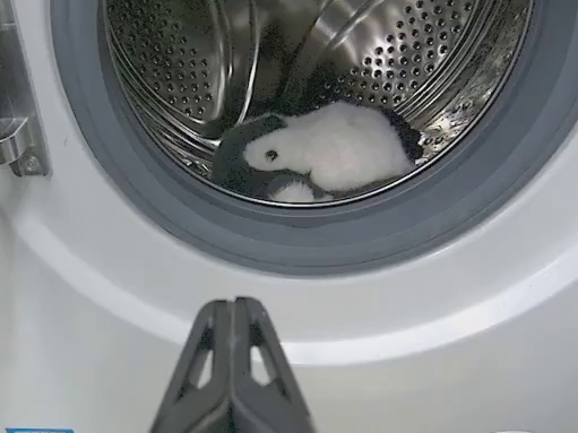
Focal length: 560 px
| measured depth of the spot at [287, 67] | 726 mm |
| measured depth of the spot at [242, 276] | 436 mm |
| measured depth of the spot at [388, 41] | 698 mm |
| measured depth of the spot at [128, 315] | 431 mm |
